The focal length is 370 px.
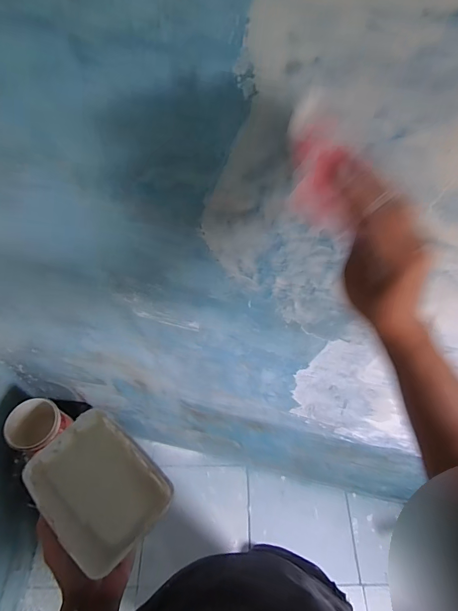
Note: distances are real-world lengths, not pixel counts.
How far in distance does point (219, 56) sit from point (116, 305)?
0.488 m

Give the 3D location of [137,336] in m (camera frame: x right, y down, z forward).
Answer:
(-0.199, 0.068, 0.804)

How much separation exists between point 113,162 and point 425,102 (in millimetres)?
328

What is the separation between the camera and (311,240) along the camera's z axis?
46.0 cm

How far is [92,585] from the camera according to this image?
406 millimetres

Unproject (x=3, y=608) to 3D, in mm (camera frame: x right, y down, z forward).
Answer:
(-728, 977, 1194)

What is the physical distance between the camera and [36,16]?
0.324 metres

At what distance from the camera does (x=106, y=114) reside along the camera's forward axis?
38.7 centimetres

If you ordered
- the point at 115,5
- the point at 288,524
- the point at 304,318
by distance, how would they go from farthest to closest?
the point at 288,524 > the point at 304,318 > the point at 115,5

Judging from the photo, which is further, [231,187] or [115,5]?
[231,187]

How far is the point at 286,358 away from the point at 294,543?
3.558 feet

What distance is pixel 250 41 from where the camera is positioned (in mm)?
304

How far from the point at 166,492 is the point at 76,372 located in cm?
76.5

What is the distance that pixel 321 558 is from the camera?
1404 mm

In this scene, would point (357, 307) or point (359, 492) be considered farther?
point (359, 492)

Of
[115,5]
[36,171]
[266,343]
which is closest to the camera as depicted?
[115,5]

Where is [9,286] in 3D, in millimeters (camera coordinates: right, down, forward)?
(-458, -39, 774)

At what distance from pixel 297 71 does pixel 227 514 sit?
1.538 m

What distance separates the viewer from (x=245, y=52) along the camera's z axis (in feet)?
1.021

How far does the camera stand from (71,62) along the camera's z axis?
0.347 metres

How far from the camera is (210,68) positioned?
1.074 ft

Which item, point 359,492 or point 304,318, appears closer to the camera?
point 304,318

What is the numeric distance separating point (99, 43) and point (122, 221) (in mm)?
224
